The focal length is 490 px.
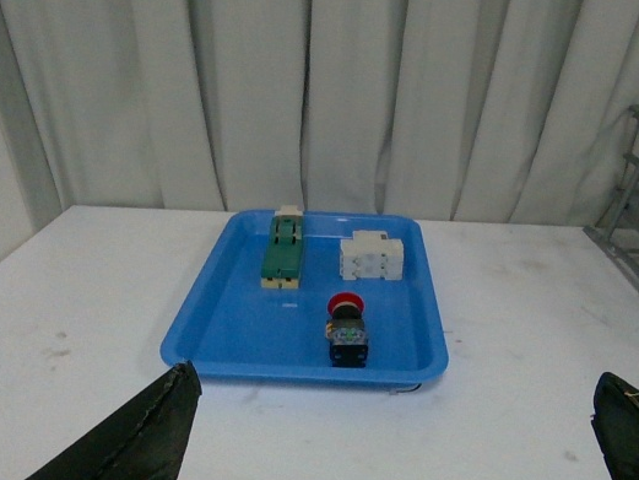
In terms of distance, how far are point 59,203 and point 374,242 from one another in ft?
1.59

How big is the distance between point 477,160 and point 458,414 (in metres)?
0.39

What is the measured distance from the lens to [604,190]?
698mm

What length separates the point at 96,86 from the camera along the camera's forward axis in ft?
2.18

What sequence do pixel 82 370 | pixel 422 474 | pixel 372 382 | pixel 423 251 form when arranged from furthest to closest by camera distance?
pixel 423 251 → pixel 82 370 → pixel 372 382 → pixel 422 474

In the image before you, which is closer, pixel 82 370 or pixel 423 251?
pixel 82 370

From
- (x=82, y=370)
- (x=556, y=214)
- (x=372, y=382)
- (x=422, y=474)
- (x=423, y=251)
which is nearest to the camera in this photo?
(x=422, y=474)

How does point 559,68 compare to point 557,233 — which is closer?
point 559,68

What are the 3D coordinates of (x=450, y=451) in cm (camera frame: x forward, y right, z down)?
(38.4, 10.7, 17.2)

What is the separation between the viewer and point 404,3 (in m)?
0.59

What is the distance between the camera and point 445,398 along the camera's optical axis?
43.4 cm

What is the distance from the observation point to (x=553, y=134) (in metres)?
0.65

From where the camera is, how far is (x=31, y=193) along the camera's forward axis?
27.21 inches

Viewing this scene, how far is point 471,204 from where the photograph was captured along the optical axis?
0.73m

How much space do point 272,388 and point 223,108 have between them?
1.265ft

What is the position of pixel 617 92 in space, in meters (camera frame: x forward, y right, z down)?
(0.619, 0.386, -0.190)

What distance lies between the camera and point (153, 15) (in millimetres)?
602

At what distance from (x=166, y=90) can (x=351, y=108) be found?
24.0 centimetres

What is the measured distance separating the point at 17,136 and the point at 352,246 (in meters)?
0.46

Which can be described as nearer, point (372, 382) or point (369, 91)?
point (372, 382)

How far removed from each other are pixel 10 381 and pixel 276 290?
0.28 metres

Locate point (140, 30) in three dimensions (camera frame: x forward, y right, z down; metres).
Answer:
(0.611, -0.215, -0.252)

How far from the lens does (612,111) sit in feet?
2.07
